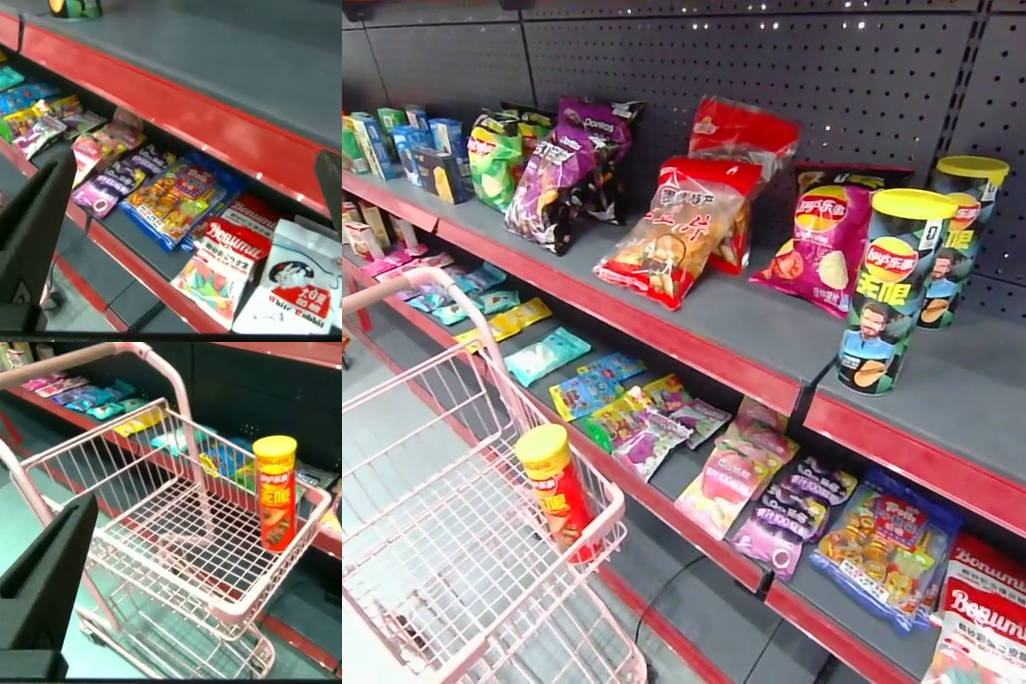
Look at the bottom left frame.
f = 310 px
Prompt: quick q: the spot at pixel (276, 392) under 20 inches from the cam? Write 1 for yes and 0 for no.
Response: 0

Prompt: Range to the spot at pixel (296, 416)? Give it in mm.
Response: 937 millimeters.

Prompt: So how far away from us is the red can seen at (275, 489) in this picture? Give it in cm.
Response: 50.3 centimeters.

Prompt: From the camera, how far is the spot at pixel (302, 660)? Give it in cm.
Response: 97.4 centimeters.

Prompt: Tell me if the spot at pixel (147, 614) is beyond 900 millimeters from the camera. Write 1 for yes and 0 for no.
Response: 1

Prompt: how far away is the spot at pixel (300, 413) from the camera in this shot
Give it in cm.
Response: 92.2 centimeters.

